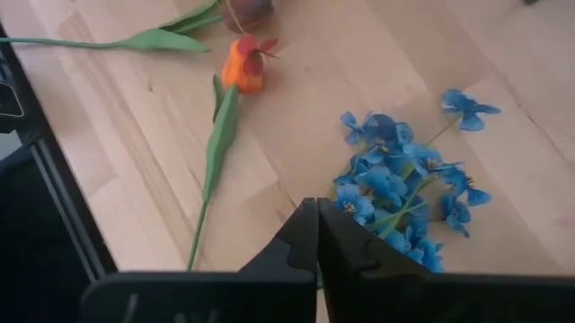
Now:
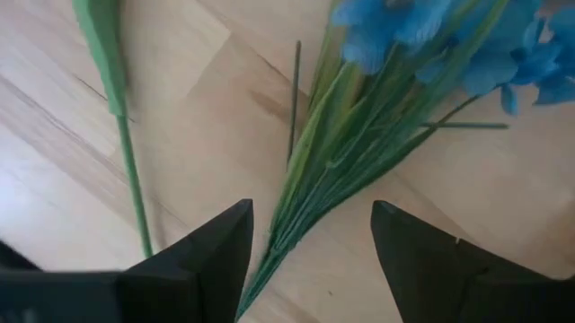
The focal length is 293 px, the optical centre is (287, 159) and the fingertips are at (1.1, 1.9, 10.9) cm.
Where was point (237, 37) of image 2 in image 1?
[280, 182]
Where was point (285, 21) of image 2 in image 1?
[305, 182]
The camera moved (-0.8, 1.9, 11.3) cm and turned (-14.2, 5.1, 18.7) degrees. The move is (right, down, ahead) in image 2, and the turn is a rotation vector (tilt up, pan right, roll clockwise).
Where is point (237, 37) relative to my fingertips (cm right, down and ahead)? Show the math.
In image 1: (280, 182)
Lens distortion: small
Corrected for the turn = (280, 182) rotated by (14.2, -5.1, -18.7) degrees = (250, 115)
Shift in y = 115 - 37 = 78 px
Pixels from centre = 115 - 159 = -44 px
Depth = (focal length × move down - pixels from centre × move ahead) / shift = (293 × 1.9 - (-44) × 11.3) / 78 = (556.7 - (-497.2)) / 78 = 1053.9 / 78 = 13.5 cm
Right of the camera = (x - centre x) × depth / focal length = (237 - 287) × 13.5 / 293 = -2.3 cm
Down from the camera = (y - centre y) × depth / focal length = (37 - 159) × 13.5 / 293 = -5.6 cm
From the fingertips = (right, down, depth) - fingertips = (-2.3, -5.6, 13.5) - (1.1, 1.9, 10.9) = (-3.4, -7.5, 2.6) cm
If I closed now, would that point be between the fingertips? no
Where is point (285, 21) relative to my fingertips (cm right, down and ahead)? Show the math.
In image 1: (305, 182)
Lens distortion: small
Corrected for the turn = (305, 182) rotated by (14.2, -5.1, -18.7) degrees = (274, 107)
Shift in y = 107 - 21 = 86 px
Pixels from centre = 107 - 159 = -52 px
Depth = (focal length × move down - pixels from centre × move ahead) / shift = (293 × 1.9 - (-52) × 11.3) / 86 = (556.7 - (-587.6)) / 86 = 1144.3 / 86 = 13.3 cm
Right of the camera = (x - centre x) × depth / focal length = (285 - 287) × 13.3 / 293 = -0.1 cm
Down from the camera = (y - centre y) × depth / focal length = (21 - 159) × 13.3 / 293 = -6.3 cm
From the fingertips = (right, down, depth) - fingertips = (-0.1, -6.3, 13.3) - (1.1, 1.9, 10.9) = (-1.2, -8.2, 2.4) cm
If I closed now, would that point be between the fingertips? no
